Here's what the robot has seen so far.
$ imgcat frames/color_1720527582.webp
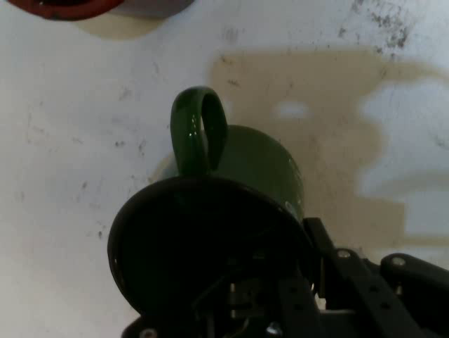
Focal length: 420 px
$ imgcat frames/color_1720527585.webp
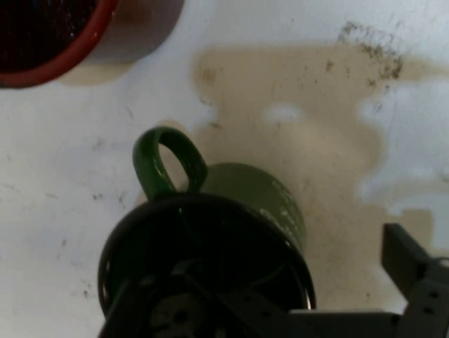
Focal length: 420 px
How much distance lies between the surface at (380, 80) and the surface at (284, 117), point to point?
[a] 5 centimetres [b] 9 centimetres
[a] 5 centimetres

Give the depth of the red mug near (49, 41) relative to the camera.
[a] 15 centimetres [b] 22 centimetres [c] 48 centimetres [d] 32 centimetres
[b] 22 centimetres

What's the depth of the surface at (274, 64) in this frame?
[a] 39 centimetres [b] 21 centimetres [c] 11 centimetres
[b] 21 centimetres

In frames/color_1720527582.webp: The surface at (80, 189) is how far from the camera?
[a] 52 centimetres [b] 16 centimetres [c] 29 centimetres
[c] 29 centimetres

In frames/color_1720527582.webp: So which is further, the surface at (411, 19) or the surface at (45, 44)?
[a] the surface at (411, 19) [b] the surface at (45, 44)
[b] the surface at (45, 44)

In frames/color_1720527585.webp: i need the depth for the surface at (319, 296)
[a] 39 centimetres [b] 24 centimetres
[b] 24 centimetres

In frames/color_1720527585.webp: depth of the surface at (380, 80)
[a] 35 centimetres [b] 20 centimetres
[b] 20 centimetres

